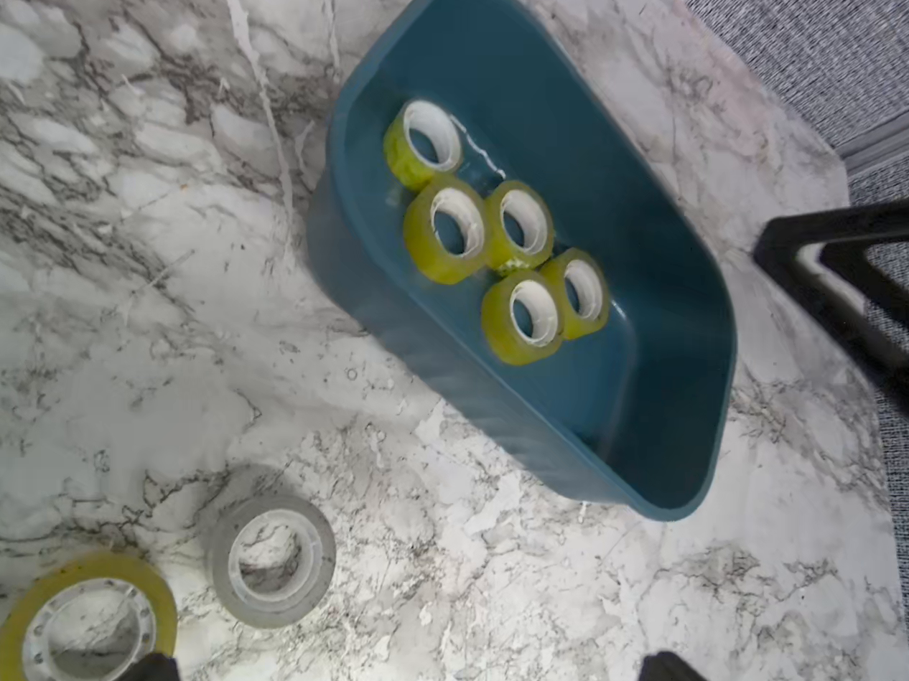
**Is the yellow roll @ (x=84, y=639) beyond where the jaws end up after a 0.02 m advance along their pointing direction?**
yes

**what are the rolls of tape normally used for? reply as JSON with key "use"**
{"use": "sticking or sealing things together"}

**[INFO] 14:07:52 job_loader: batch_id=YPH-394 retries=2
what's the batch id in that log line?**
The batch id is YPH-394.

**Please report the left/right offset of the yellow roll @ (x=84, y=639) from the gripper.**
left by 0.106 m

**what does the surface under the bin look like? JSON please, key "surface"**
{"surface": "white and grey marble-patterned"}

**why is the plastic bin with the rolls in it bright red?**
It's not red, it's dark teal blue.

